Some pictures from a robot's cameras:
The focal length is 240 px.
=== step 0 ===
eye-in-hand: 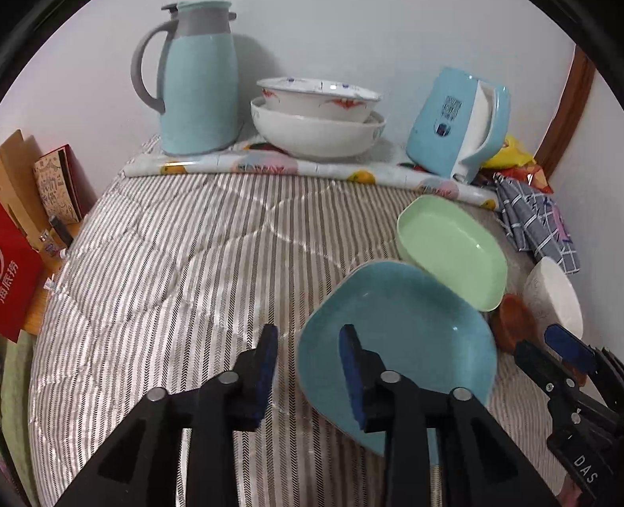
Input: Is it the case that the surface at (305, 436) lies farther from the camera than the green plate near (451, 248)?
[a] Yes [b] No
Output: [b]
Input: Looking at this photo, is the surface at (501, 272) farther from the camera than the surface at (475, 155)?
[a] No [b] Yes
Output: [a]
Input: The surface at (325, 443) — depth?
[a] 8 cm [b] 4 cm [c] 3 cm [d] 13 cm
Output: [d]
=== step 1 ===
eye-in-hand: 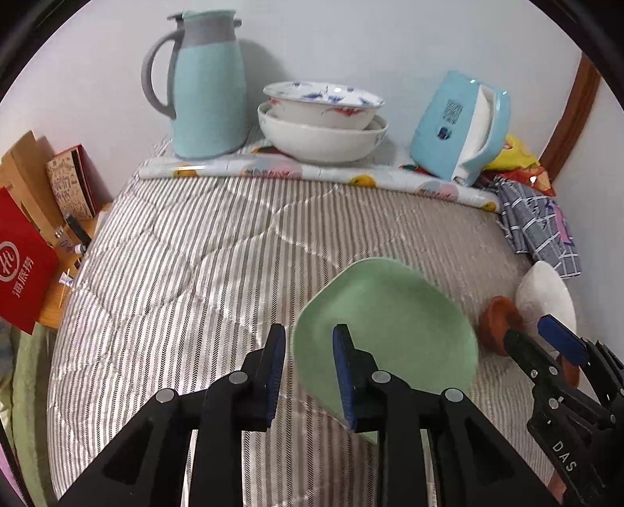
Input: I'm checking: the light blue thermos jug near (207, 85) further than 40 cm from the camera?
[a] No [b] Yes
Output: [a]
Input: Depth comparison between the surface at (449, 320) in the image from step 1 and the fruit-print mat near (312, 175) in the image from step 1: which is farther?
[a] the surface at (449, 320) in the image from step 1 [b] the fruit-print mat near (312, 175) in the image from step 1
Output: [b]
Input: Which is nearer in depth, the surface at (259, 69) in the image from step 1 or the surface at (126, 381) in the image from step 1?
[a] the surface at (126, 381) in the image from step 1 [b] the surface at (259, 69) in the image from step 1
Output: [a]
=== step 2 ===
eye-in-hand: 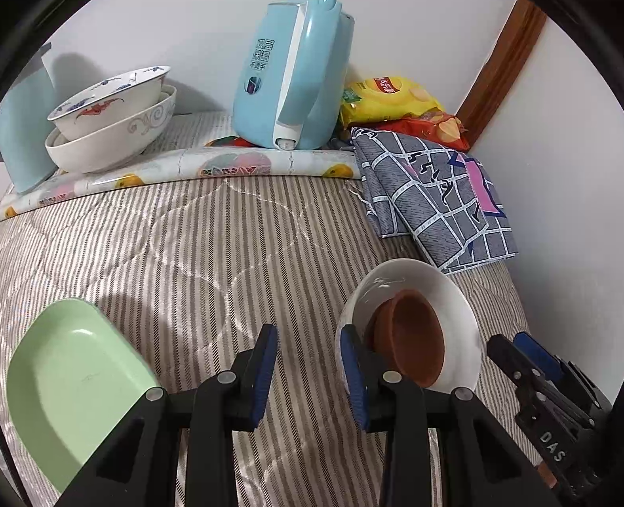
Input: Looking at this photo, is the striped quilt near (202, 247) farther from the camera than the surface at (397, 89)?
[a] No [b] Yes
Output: [a]
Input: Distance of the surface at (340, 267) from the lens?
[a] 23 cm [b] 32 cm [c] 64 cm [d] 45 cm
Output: [a]
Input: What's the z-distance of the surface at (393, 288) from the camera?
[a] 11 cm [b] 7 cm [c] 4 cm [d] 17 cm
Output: [d]
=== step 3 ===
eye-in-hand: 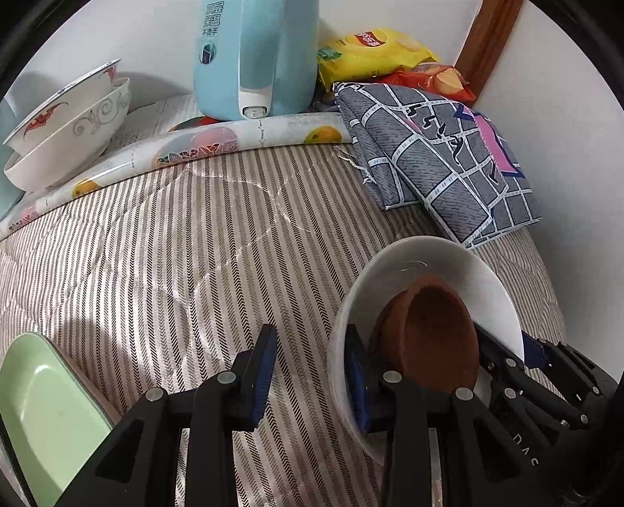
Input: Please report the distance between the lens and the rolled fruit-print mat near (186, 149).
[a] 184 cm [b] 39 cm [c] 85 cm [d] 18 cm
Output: [d]
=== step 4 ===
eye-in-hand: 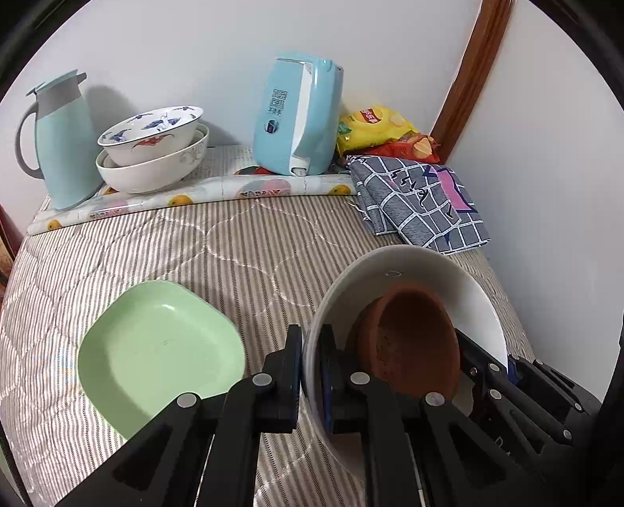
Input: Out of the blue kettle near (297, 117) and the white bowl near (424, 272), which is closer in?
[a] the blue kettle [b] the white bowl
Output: [b]
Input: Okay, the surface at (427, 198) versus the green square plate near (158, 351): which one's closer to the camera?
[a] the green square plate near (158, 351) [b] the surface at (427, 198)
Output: [a]
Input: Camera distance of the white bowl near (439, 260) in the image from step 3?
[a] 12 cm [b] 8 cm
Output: [a]
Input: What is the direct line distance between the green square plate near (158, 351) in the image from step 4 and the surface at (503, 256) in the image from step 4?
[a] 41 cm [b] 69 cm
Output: [b]
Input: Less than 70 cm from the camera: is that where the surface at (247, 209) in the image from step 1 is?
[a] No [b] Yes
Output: [b]
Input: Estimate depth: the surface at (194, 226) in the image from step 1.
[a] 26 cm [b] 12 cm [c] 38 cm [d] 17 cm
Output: [a]
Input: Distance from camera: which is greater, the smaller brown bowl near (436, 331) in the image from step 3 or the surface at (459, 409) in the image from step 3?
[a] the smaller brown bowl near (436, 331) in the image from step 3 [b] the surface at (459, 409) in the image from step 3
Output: [a]
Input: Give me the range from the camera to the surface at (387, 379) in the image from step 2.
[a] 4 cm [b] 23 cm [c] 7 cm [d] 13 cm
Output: [c]
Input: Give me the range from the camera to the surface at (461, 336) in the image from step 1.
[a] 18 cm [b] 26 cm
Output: [a]
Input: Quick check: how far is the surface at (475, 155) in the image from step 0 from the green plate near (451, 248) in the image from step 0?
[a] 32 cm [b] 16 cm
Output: [b]
